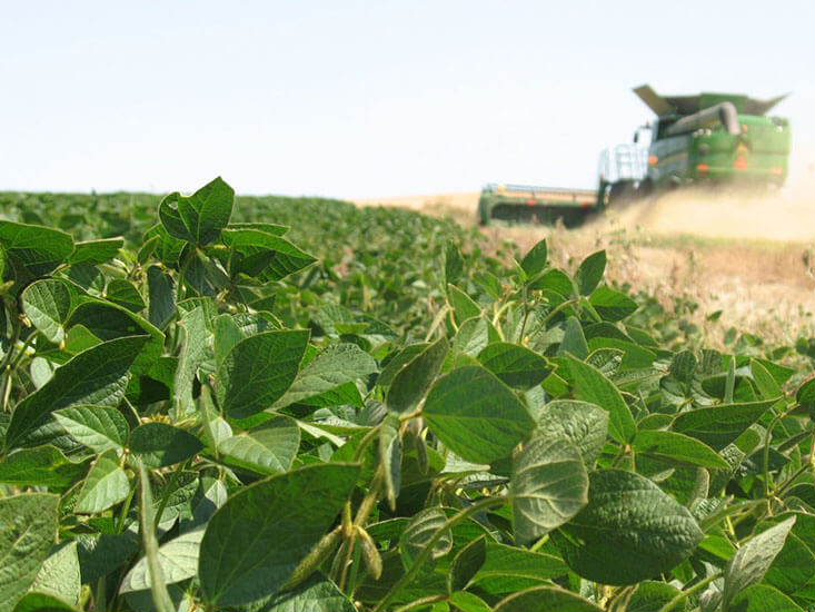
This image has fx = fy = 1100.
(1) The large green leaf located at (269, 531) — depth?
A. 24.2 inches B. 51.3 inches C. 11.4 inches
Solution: A.
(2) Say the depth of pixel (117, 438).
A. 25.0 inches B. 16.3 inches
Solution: A.
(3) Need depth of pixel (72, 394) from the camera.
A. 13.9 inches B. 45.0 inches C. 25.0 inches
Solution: C.
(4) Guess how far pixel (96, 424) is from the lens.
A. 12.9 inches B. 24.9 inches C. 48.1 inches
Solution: B.
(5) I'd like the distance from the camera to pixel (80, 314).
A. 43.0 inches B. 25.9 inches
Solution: B.
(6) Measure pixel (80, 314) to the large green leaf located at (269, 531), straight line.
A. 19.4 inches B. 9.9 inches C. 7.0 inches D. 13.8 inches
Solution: C.
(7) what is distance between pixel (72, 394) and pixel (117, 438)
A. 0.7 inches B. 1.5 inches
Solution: B.
